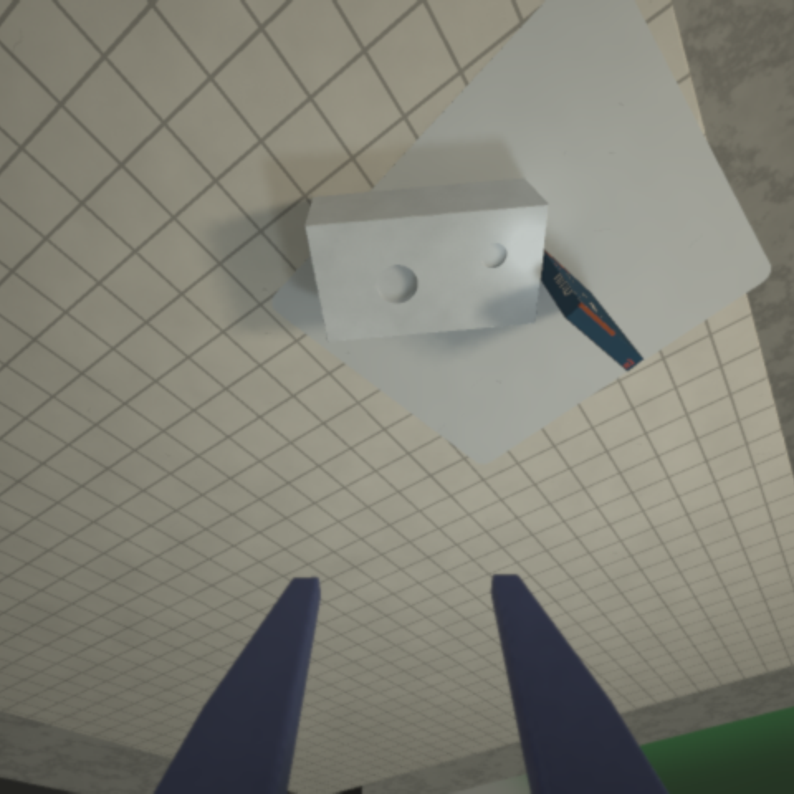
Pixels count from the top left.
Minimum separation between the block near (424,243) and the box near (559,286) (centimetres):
0.5 centimetres
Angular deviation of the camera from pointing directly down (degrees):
38°
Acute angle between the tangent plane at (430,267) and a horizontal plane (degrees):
0°
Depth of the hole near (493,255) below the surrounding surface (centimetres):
0.3 centimetres
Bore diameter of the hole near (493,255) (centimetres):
1.6 centimetres
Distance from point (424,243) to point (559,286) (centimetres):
9.1 centimetres
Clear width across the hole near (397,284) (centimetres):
2.7 centimetres
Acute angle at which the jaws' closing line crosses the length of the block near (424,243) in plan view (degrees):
3°
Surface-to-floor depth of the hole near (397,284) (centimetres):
0.6 centimetres
